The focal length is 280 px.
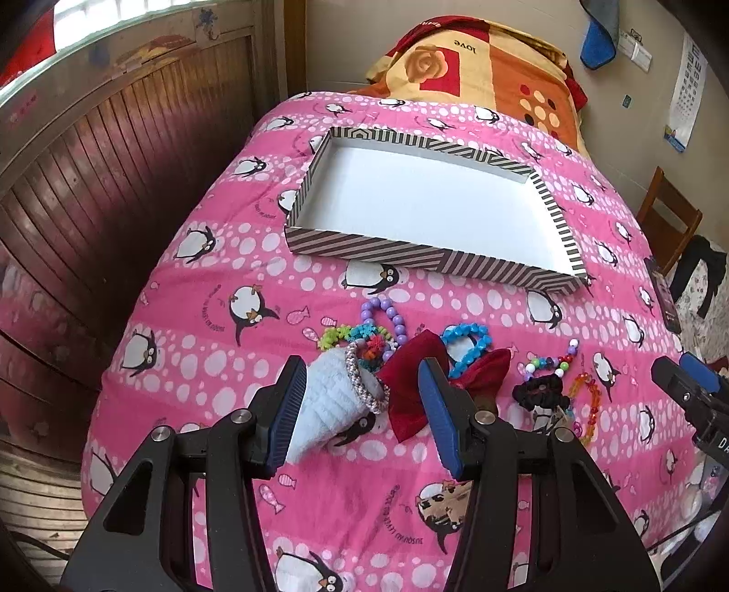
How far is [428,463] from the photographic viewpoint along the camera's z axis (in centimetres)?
17.8

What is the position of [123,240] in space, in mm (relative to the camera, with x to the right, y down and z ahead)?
(-346, -84, 294)

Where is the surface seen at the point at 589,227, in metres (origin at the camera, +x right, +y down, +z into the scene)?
(0.391, -0.121, 0.351)

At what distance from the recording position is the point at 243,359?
20.8 cm

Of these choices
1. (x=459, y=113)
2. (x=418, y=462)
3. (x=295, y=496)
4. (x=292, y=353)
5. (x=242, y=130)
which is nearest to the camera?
(x=295, y=496)

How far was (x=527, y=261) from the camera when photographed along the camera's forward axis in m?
0.290

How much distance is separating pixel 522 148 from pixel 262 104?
0.618 metres

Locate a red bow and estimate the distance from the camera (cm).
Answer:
(409, 377), 17.4 cm

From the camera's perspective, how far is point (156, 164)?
31.9 cm

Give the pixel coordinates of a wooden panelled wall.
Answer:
(91, 205)

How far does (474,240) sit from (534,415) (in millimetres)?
199

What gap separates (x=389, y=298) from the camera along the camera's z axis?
0.250 m

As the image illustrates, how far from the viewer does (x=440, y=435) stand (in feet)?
0.272

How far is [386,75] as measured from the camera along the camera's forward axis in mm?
511

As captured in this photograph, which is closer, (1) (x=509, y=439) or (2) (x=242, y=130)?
(1) (x=509, y=439)

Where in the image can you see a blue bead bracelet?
[469,337]

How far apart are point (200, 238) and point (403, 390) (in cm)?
25.6

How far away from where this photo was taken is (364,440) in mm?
186

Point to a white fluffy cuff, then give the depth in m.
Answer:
(328, 400), 0.164 m

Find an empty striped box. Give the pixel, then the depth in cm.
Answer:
(423, 254), 24.5 cm

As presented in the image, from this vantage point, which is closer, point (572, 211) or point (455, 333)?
point (455, 333)

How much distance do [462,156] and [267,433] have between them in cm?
43.0
